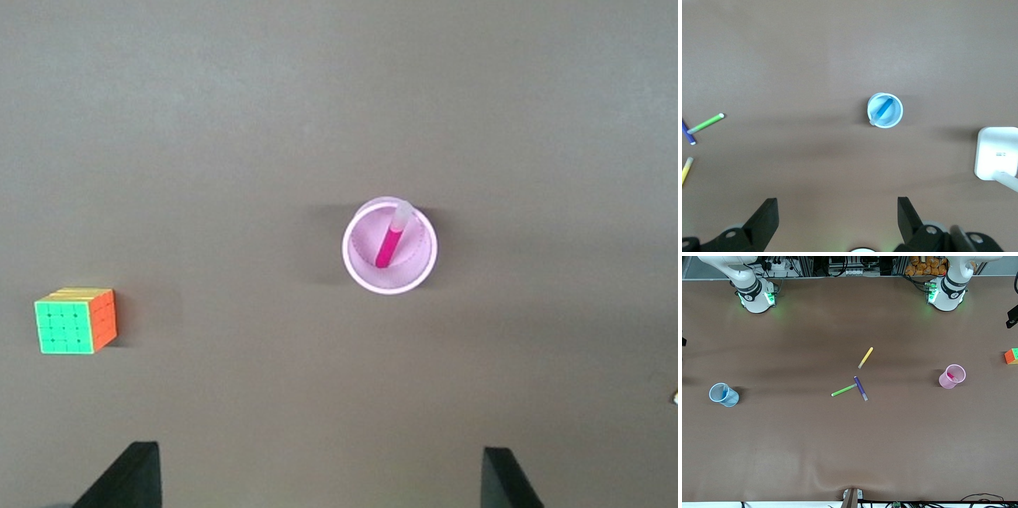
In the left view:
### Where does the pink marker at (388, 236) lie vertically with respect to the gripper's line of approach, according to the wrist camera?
Up by 0.066m.

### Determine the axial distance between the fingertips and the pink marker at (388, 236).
About 0.387m.

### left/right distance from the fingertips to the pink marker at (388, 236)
Right by 0.043m.

